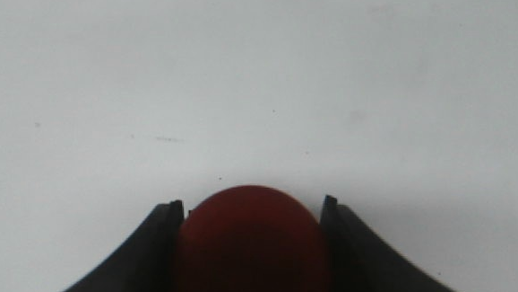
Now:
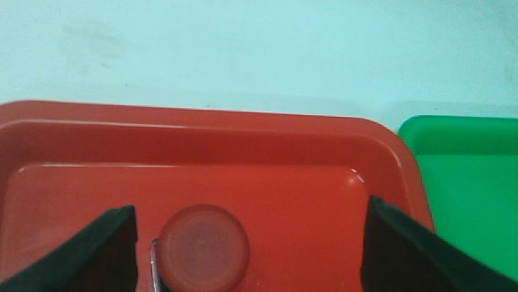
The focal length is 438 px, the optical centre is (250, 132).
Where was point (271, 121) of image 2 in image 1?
out of view
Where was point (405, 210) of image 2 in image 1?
out of view
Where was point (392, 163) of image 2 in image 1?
out of view
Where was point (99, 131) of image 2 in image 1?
out of view
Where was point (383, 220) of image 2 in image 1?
on the gripper
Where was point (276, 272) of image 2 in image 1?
out of view
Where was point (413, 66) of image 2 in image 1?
out of view
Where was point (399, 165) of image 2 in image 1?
out of view
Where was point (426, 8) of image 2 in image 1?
out of view
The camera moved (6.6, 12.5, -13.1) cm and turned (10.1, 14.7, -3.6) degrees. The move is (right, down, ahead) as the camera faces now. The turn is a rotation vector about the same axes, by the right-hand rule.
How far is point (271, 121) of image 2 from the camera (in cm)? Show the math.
Match in image 1: out of view, so can't triangulate
Estimated depth ≈ 26.7 cm
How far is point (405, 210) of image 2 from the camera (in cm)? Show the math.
Match in image 1: out of view, so can't triangulate
Estimated depth ≈ 27.1 cm
